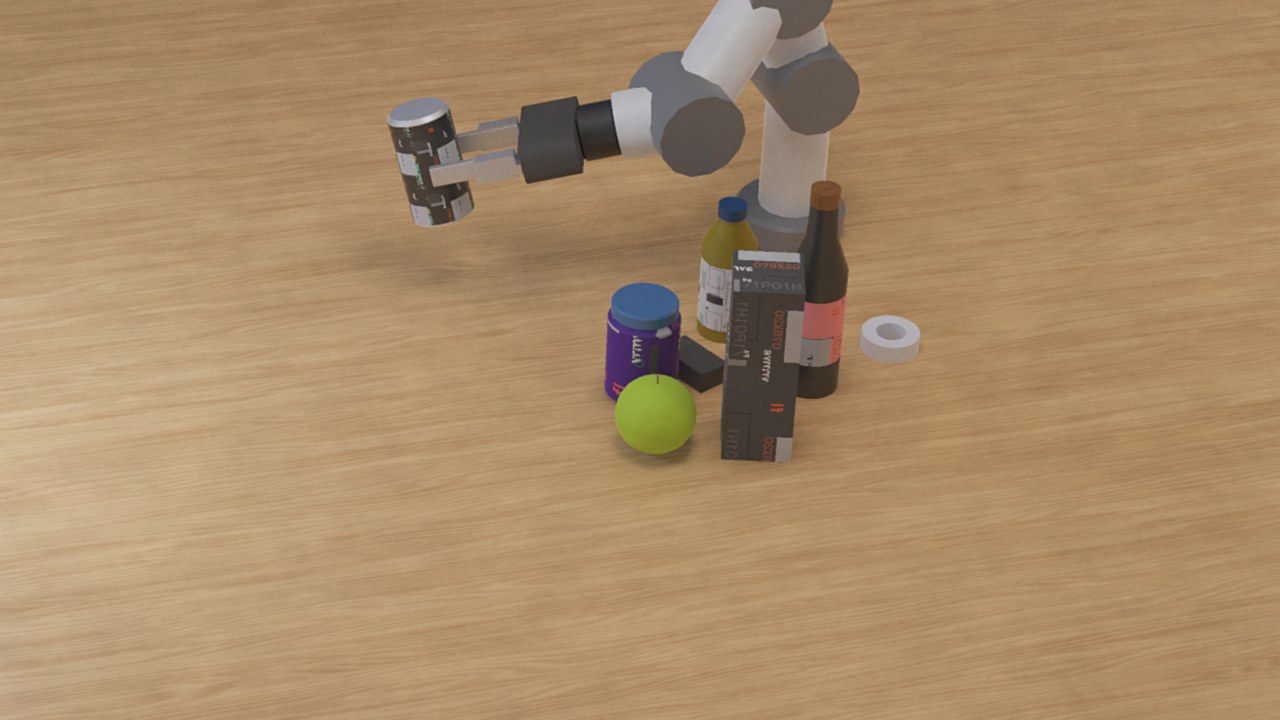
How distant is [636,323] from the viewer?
2951 mm

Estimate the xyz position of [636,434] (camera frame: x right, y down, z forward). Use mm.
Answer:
(-3, 72, 2912)

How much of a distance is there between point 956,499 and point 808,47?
1.757 feet

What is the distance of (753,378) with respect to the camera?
2891 mm

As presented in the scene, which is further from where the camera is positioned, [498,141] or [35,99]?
[35,99]

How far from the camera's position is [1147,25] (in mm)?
3752

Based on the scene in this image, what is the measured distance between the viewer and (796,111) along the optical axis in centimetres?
316.6

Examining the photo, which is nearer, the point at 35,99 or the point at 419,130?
the point at 419,130

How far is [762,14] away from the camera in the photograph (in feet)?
10.098

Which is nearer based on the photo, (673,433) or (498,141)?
(673,433)

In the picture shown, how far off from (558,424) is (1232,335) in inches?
29.04

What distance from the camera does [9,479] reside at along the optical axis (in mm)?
2868

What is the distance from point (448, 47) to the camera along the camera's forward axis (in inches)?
142.62

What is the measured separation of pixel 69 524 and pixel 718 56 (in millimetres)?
808

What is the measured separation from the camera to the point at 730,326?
9.395 ft

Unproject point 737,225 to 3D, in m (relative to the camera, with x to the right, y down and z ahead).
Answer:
(0.099, -0.137, 3.054)

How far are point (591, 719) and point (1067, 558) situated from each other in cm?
51.4

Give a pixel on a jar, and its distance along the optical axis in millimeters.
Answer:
[641, 335], 2955 millimeters
